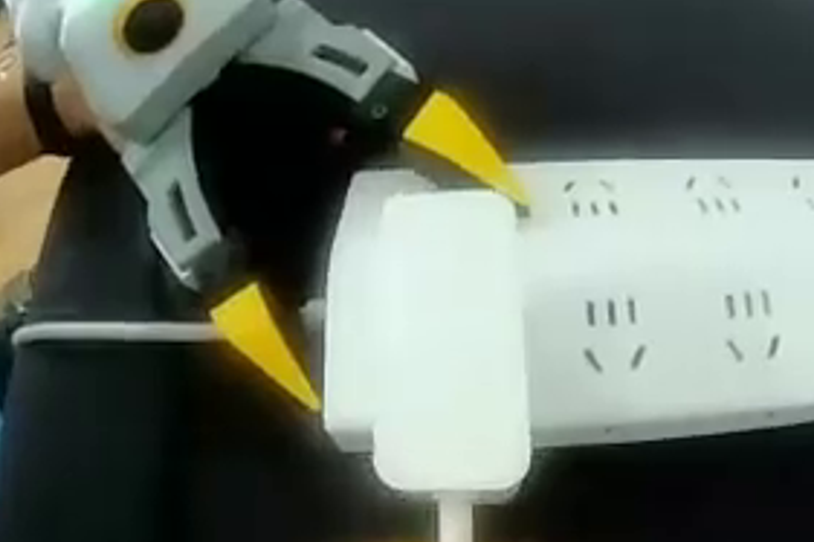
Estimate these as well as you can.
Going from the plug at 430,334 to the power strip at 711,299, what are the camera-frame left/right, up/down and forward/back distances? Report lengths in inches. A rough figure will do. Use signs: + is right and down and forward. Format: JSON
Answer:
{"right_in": 3, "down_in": 0, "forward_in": 3}
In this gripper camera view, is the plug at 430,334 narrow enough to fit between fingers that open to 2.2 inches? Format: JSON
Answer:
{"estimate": true}
